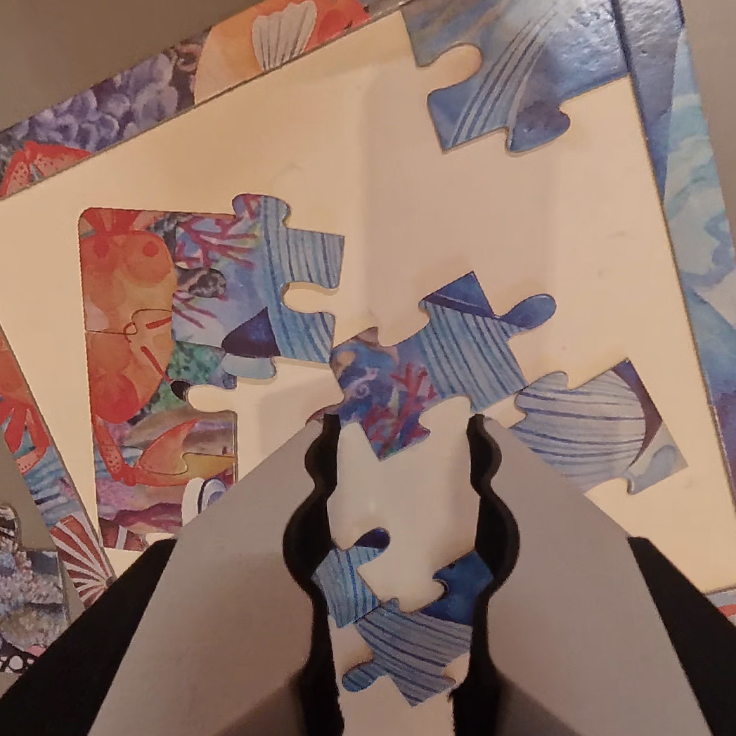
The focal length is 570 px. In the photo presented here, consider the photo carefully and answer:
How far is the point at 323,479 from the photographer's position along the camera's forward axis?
124 mm

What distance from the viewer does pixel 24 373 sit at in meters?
0.185

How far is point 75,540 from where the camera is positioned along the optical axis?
0.185m

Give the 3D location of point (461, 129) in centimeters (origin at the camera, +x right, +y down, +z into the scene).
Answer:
(2.5, -5.8, 15.7)

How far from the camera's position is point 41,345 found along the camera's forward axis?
0.184m

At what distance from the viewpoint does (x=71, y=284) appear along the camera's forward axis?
0.593ft

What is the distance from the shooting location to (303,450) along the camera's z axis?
116mm

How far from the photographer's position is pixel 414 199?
0.160 metres

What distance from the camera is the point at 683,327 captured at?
14.7cm

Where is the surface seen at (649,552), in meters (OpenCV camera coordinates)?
(0.045, 0.030, 0.083)

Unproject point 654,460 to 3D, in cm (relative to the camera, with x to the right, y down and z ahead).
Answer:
(7.9, 2.6, 14.8)

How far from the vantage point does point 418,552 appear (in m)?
0.163
